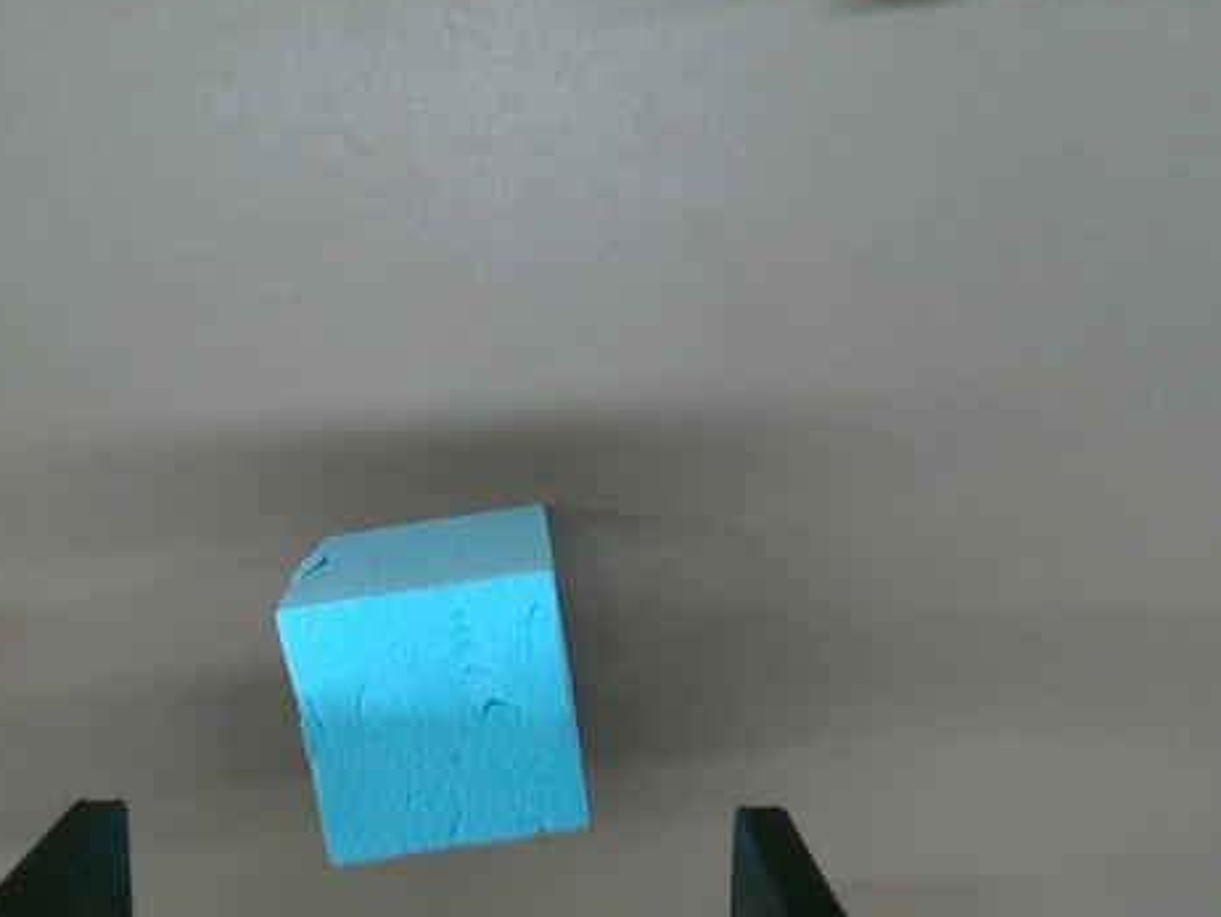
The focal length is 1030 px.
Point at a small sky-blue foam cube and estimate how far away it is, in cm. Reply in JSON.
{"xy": [424, 648], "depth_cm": 21.2}
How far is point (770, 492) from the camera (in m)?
0.270
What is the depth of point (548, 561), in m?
0.217
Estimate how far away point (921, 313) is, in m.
0.263
